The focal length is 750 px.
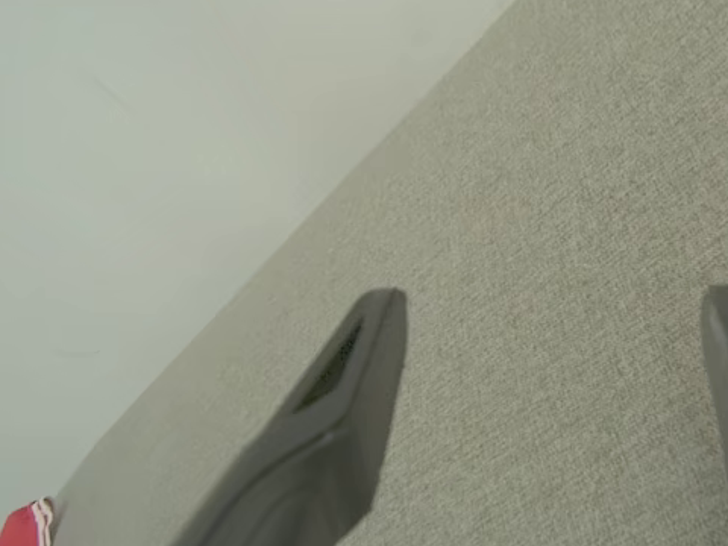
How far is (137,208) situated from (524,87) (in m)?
0.475

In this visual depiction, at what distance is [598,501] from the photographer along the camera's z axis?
174 millimetres

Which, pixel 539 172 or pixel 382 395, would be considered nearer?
pixel 382 395

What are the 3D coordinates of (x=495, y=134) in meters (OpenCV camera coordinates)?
(0.052, -0.056, 0.297)

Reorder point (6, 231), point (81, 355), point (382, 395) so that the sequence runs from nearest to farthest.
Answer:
1. point (382, 395)
2. point (6, 231)
3. point (81, 355)

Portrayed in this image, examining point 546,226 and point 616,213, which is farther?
point 546,226

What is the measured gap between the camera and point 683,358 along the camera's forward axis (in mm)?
167

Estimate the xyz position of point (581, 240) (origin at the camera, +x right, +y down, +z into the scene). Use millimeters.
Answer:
(64, -9, 216)

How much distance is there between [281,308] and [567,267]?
21.4 cm

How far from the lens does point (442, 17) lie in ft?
1.809

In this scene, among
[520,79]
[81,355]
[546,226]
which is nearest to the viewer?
[546,226]

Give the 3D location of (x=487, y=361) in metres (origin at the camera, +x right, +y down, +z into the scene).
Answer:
(0.037, 0.028, 0.230)

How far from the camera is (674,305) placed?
176 millimetres

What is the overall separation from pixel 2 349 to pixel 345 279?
0.596 meters

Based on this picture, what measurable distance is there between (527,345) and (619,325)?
3.4 centimetres

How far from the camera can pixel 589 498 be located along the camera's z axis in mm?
176

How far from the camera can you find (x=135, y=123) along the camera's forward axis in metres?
0.641

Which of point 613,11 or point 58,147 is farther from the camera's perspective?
point 58,147

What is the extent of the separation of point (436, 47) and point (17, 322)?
0.492 metres

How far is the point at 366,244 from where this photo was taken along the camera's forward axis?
35.2cm

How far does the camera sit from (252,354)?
1.339 feet

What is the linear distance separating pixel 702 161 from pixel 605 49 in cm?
8.6

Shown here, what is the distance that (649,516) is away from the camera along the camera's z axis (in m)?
0.160
